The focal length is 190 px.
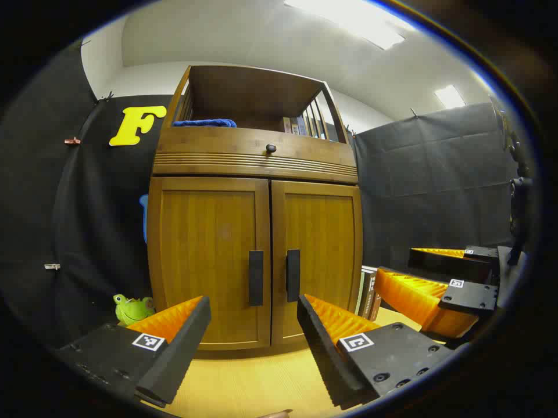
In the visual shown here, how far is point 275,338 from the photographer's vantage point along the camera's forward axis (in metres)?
0.395

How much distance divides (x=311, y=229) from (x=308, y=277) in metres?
0.138

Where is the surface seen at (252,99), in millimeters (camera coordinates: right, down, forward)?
(-108, -608, 756)

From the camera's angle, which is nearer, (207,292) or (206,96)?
(207,292)

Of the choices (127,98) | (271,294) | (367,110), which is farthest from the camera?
(367,110)

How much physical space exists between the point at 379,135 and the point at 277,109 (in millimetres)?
887

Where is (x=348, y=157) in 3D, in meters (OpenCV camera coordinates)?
(0.220, -0.179, 0.533)

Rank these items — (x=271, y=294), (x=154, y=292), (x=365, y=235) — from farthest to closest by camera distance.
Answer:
(x=365, y=235), (x=271, y=294), (x=154, y=292)

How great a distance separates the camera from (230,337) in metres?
0.362

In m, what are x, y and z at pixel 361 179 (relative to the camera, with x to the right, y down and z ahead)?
(0.653, -0.263, 1.351)

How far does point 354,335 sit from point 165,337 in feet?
0.343

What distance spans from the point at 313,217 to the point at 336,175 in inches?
6.13

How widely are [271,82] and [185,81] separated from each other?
14.76 inches

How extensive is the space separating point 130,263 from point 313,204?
82.0 cm

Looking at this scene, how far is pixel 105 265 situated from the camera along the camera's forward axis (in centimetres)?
54.0

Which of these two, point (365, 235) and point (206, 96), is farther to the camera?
point (365, 235)

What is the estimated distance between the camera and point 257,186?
42.1 cm

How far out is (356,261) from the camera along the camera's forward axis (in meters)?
0.496

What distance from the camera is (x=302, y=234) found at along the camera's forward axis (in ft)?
1.465

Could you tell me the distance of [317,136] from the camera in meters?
0.782

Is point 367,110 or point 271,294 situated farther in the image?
point 367,110

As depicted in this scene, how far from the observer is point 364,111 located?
2.040 m

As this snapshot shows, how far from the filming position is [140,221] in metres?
0.660
